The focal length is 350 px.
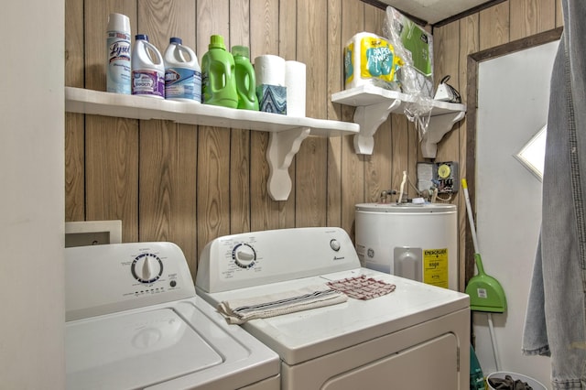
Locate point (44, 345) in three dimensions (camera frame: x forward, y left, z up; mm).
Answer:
(415, 291, -176)

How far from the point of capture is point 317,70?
1.81m

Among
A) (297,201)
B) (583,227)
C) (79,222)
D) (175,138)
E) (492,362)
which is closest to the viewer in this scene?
(583,227)

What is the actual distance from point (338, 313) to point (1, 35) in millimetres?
966

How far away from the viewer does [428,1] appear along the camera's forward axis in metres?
2.04

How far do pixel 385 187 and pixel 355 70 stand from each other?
698 mm

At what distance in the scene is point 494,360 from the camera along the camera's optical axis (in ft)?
6.73

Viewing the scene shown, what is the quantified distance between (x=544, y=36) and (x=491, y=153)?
651 millimetres

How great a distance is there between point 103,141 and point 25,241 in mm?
985

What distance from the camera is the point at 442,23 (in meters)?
2.29

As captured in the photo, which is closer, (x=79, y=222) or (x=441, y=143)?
(x=79, y=222)

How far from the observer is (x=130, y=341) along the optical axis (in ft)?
2.96

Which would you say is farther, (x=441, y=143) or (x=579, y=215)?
(x=441, y=143)

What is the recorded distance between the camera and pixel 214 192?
4.92 feet

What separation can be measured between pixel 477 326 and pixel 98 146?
2.22 meters

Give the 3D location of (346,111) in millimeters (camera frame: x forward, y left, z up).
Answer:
(1933, -292, 457)

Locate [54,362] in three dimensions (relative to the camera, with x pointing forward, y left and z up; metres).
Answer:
(0.43, 0.29, -0.20)

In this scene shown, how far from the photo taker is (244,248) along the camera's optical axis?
136 cm

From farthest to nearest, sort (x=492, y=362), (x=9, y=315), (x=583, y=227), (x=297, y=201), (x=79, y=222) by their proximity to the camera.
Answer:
(x=492, y=362)
(x=297, y=201)
(x=79, y=222)
(x=583, y=227)
(x=9, y=315)

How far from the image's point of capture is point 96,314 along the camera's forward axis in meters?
1.07

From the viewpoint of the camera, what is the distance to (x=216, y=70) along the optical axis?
1.30 metres

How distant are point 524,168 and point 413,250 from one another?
0.88 m
